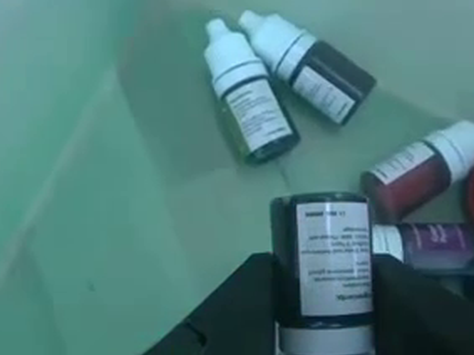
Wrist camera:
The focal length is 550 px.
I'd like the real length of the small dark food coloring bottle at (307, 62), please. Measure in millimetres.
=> 49
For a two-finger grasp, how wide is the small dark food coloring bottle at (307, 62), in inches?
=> 0.7
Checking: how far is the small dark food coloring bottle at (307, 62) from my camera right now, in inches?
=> 6.6
